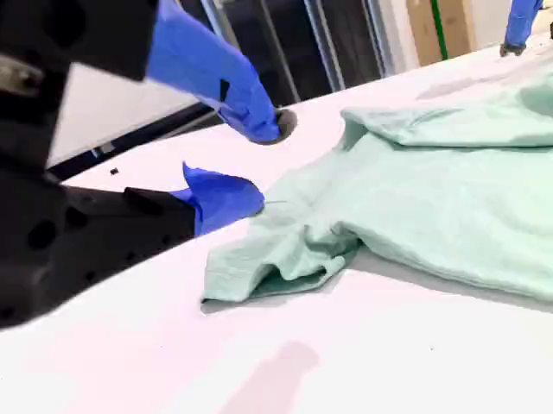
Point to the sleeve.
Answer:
(269,263)

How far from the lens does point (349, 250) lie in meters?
0.168
